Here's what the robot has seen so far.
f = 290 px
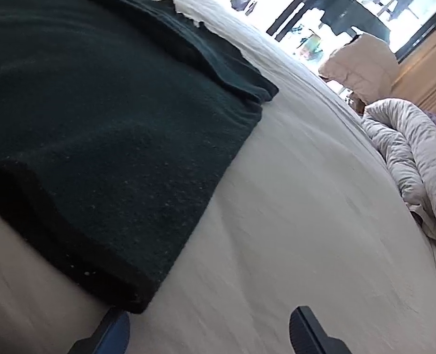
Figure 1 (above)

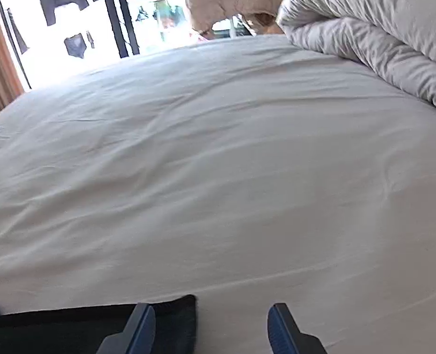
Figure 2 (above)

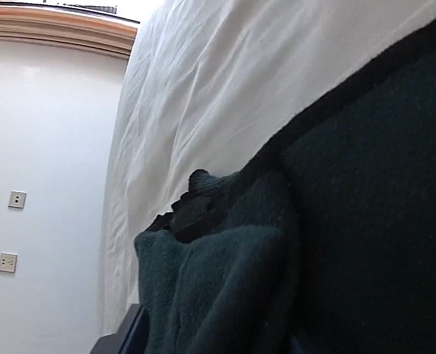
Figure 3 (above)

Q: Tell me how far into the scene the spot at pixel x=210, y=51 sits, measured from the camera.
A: 28.7 cm
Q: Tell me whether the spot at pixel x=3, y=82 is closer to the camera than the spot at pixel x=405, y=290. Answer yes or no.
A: No
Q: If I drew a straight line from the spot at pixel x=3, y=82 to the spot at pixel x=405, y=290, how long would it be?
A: 237.4 cm
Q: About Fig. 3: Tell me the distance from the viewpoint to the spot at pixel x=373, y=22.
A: 11.7 cm
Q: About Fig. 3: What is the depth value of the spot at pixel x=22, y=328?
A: 96.9 cm
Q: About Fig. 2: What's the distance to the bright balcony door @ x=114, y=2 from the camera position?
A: 227.5 cm
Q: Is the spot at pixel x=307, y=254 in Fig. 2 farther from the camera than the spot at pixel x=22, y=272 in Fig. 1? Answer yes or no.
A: Yes
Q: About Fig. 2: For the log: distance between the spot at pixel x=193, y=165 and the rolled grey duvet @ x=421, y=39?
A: 51.2 cm
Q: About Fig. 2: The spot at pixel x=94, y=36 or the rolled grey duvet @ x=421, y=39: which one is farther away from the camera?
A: The spot at pixel x=94, y=36
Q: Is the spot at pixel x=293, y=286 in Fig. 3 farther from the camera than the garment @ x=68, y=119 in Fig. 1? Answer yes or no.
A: No
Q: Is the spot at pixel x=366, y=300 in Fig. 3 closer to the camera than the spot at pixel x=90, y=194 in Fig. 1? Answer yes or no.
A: Yes
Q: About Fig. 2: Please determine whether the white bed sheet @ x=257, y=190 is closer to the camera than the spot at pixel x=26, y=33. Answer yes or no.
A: Yes
